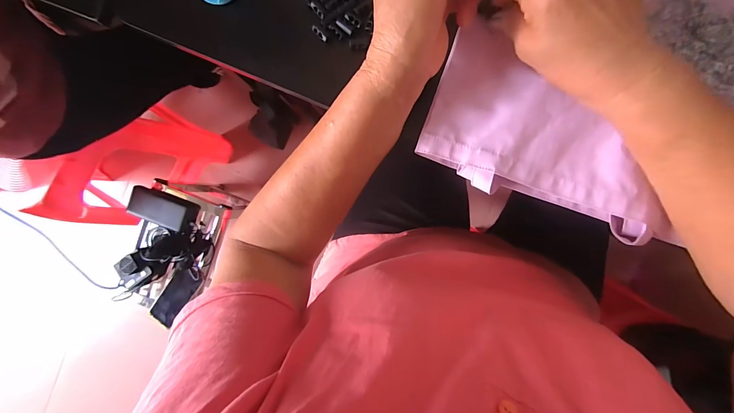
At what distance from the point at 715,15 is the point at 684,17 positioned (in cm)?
2.1

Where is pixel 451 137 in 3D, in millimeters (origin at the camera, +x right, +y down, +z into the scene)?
(76, -61, 280)

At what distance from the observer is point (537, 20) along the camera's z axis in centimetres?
21.0

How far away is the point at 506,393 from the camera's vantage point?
0.194 m

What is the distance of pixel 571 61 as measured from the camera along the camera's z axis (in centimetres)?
21.4

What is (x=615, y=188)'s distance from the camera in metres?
0.262

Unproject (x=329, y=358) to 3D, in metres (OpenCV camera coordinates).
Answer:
(-0.024, 0.098, 0.203)

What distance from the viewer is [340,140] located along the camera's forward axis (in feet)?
0.854

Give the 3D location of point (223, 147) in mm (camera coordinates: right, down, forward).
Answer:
(-491, -202, 1069)

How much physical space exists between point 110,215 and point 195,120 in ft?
1.422

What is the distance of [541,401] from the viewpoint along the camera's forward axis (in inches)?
7.51

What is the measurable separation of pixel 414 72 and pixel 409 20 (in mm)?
35

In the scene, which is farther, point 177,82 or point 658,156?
point 177,82

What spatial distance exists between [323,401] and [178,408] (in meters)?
0.081

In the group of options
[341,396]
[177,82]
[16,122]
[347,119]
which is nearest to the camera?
[341,396]

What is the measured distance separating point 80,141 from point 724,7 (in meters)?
0.933

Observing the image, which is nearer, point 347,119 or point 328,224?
point 347,119

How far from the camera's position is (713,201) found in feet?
0.677

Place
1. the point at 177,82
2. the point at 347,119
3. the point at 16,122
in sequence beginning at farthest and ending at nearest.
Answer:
the point at 177,82 > the point at 16,122 > the point at 347,119

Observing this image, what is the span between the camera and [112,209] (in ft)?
3.098

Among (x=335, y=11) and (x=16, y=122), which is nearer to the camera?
(x=335, y=11)

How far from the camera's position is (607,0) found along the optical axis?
0.198 metres

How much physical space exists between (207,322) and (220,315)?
0.011 meters
